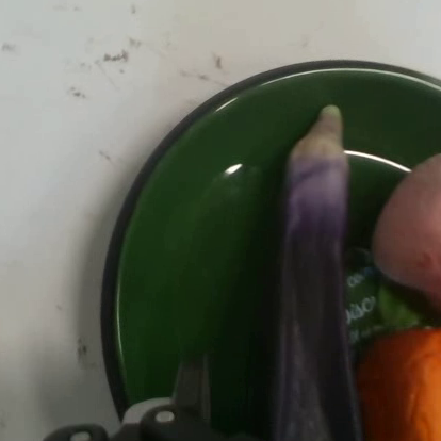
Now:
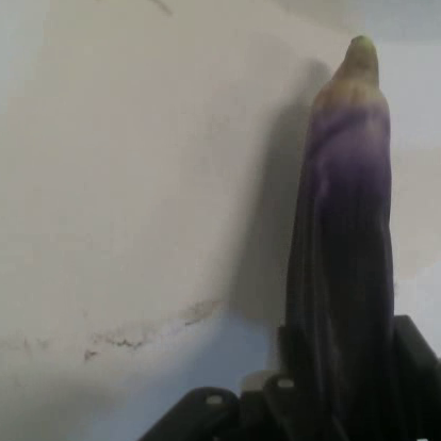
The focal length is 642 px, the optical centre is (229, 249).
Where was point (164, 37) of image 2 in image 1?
out of view
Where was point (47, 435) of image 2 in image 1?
out of view
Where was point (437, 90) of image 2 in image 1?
out of view
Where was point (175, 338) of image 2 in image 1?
out of view
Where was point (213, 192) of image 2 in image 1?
out of view
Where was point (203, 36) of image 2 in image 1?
out of view
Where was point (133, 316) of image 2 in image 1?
out of view
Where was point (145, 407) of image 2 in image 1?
out of view
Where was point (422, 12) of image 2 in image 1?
out of view
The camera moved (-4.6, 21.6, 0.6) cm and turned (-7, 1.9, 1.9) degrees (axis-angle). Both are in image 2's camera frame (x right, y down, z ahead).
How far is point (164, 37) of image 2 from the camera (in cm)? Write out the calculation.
Same point in image 1: out of view, so can't triangulate
Depth ≈ 24.6 cm
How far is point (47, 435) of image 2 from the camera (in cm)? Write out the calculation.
Same point in image 1: out of view, so can't triangulate
Depth ≈ 21.8 cm
